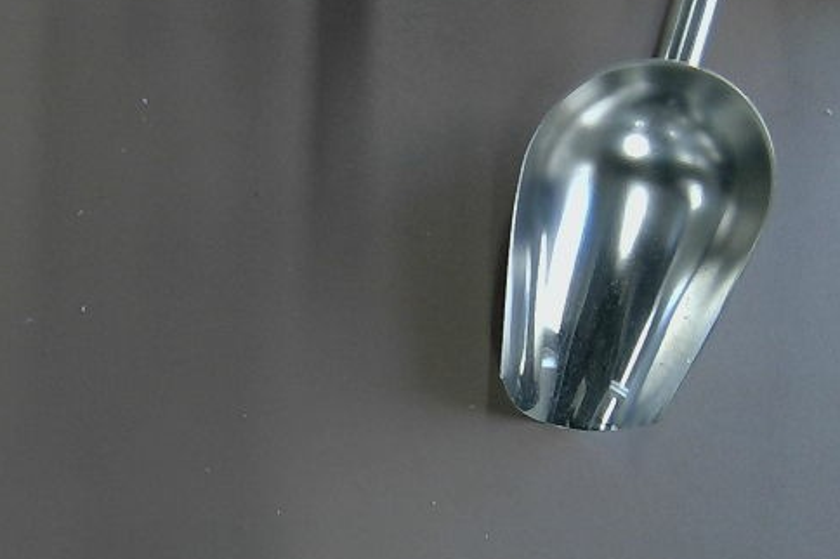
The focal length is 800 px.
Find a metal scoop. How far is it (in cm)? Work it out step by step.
Position in the image: (646, 172)
Opposite edges: (523, 169), (763, 217)
Apparent size = √((763 − 523)² + (217 − 169)²) = 245 px
Real size ≈ 9.4 cm
Depth = focal length × real size / apparent size = 800 × 9.4 / 245 = 30.7 cm
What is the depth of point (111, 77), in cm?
35.5
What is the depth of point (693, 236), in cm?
31.9
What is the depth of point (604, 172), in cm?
32.4
